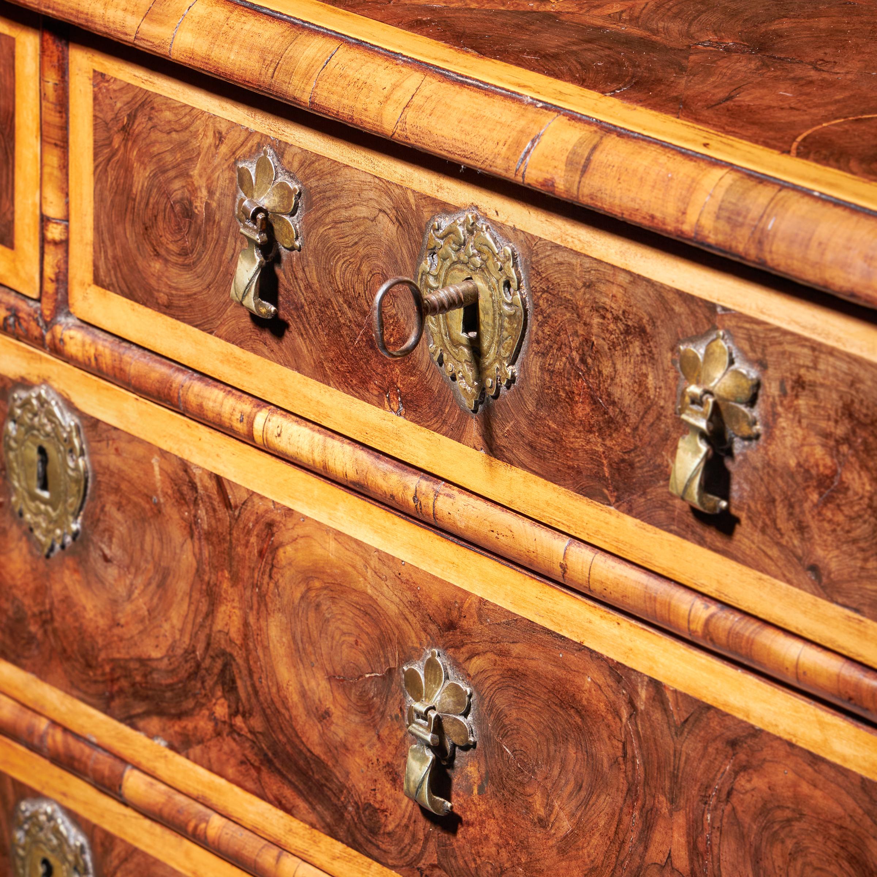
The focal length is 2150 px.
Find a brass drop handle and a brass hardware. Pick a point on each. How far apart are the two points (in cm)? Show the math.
Brass drop handle: pixel (710, 415), depth ≈ 70.0 cm
Brass hardware: pixel (464, 309), depth ≈ 76.2 cm
Gap across the image ≈ 8.8 cm
Depth gap = 76.2 - 70.0 = 6.2 cm
Straight-line distance = √(gap across the image² + depth gap²) = √(8.8² + 6.2²) = 10.8 cm
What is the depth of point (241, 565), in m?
0.88
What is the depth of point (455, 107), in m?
0.72
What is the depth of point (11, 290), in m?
0.92
